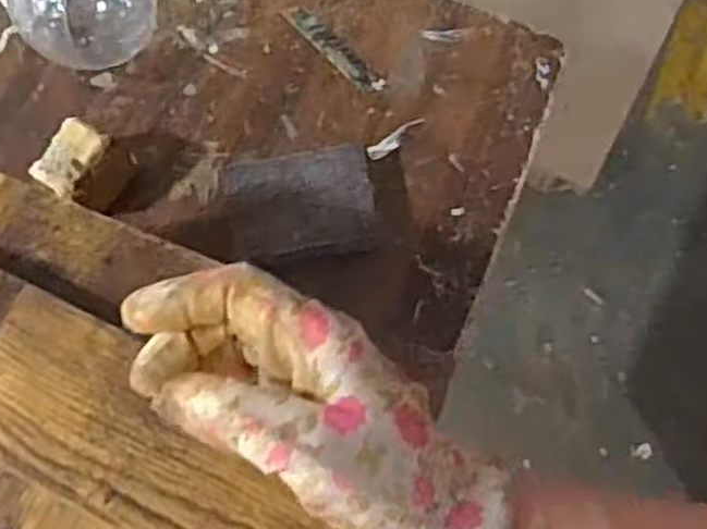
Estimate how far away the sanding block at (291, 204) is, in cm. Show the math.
Edges: (230, 218), (374, 194)
True span ~ 10.1 cm
Span in the image = sqrt((374 - 230)**2 + (218 - 194)**2) = 146 px
Focal length ~ 830 px
Distance from the camera = focal length * true span / span in the image = 830 * 10.1 / 146 = 57.4 cm
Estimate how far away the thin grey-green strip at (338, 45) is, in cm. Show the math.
Edges: (291, 7), (378, 91)
True span ~ 9.2 cm
Span in the image = sqrt((378 - 291)**2 + (91 - 7)**2) = 121 px
Distance from the camera = focal length * true span / span in the image = 830 * 9.2 / 121 = 63.1 cm
